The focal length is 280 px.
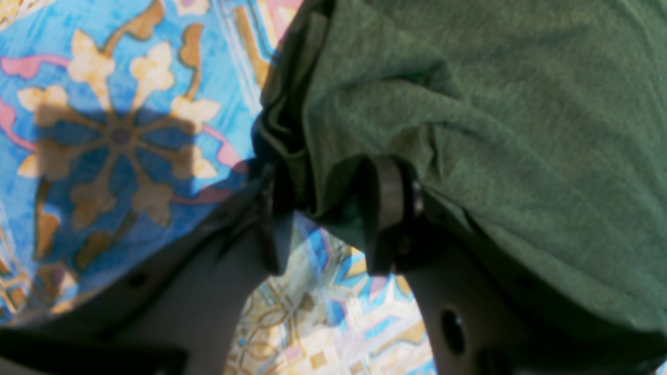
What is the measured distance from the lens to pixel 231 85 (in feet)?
0.327

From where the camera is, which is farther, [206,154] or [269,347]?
[269,347]

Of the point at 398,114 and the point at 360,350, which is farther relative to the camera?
the point at 360,350

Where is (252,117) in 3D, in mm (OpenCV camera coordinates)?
(-32, -26, 104)

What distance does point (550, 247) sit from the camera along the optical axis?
0.157 m

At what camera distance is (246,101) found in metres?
0.102

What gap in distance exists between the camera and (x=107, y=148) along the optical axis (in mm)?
91

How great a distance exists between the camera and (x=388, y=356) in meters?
0.144

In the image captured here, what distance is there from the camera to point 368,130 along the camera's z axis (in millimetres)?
113

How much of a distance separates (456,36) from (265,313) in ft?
0.474

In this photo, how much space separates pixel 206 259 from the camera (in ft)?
0.223

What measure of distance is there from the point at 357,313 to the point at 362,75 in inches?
4.16

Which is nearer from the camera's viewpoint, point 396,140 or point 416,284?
point 416,284

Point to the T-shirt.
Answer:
(469, 103)

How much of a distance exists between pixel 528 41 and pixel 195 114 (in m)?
0.149

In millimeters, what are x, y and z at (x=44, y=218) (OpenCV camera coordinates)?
(-95, 9, 90)

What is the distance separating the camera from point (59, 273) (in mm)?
94

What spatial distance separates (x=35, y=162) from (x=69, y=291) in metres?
0.044
